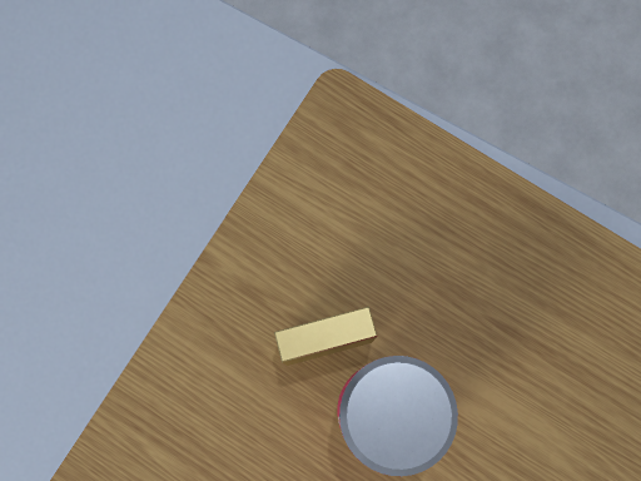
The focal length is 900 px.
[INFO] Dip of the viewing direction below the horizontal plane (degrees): 81
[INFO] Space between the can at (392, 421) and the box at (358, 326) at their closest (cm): 1.4
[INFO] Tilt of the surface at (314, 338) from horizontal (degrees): 0
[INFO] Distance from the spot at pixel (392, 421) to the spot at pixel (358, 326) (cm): 7.3
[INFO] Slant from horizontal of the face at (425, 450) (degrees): 0
